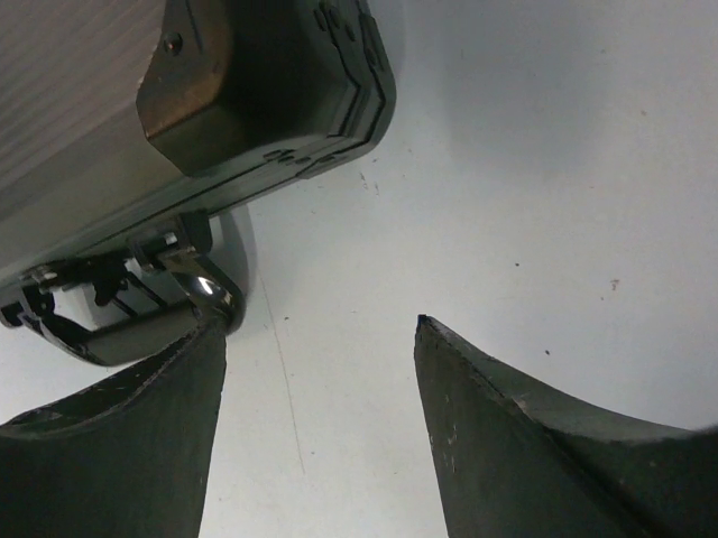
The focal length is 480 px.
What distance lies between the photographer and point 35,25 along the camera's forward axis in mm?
138

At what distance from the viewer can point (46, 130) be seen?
0.475 ft

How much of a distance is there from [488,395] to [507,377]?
12 mm

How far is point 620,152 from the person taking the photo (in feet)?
0.576

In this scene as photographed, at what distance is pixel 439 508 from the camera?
22.5 centimetres

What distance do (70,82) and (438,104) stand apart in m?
0.132

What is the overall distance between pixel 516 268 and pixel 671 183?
0.058 metres

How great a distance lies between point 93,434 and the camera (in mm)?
60

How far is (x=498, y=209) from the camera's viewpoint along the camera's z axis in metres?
0.194

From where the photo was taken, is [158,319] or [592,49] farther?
[158,319]

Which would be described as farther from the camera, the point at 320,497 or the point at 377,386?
the point at 320,497

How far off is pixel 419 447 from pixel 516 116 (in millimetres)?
148

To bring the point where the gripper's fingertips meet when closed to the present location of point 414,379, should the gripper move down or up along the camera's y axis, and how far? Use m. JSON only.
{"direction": "down", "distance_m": 0.032}

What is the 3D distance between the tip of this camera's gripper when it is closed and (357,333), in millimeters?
79

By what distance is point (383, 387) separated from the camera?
226mm

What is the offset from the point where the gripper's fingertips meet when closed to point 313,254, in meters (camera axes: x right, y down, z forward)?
(-0.010, -0.024, 0.079)

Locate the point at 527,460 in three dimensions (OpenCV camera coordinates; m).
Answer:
(0.024, 0.027, 0.070)

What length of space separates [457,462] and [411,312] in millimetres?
112

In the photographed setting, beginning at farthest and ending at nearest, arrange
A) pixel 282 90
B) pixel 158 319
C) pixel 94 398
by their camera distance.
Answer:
1. pixel 158 319
2. pixel 282 90
3. pixel 94 398

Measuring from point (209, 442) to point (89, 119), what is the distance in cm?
10.0

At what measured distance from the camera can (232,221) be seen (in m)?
0.243

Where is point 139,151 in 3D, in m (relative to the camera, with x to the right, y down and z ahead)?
(-0.064, -0.034, 0.136)

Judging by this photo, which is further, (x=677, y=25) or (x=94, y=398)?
(x=677, y=25)

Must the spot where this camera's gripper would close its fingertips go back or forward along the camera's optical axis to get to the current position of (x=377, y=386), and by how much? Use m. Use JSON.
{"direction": "forward", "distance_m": 0.078}

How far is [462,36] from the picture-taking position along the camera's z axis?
0.619 feet

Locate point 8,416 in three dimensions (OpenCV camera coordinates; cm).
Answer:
(-27.5, 11.6, 35.5)

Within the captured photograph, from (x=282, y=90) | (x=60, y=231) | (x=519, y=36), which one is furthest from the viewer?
(x=519, y=36)
